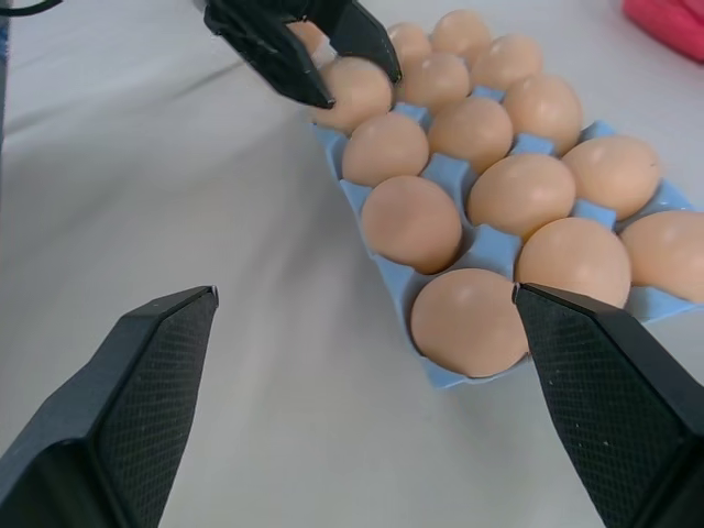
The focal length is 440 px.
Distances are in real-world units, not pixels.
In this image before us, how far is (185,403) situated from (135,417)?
1.9 centimetres

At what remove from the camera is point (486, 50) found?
0.252m

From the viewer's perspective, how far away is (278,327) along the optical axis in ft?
0.633

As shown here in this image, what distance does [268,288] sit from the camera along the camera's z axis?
0.676 feet

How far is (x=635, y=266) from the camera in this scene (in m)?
0.171

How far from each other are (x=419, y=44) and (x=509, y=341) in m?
0.196

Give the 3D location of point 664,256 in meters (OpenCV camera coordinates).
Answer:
(0.125, -0.003, 0.168)

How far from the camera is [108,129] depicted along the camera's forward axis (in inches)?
11.63

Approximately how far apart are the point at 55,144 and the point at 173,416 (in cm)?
29.0

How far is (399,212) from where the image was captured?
0.168 metres

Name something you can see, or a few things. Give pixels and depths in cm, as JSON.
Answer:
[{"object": "carton", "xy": [380, 257], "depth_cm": 17.2}]

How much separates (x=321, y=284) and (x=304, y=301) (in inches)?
0.49

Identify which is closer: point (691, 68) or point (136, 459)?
point (136, 459)

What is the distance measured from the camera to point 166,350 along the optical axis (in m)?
0.074

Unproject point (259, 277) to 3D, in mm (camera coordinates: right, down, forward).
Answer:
(-42, 7, 210)

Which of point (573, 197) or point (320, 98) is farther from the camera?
point (320, 98)

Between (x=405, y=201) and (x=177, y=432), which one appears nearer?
(x=177, y=432)

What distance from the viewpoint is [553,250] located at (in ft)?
0.522
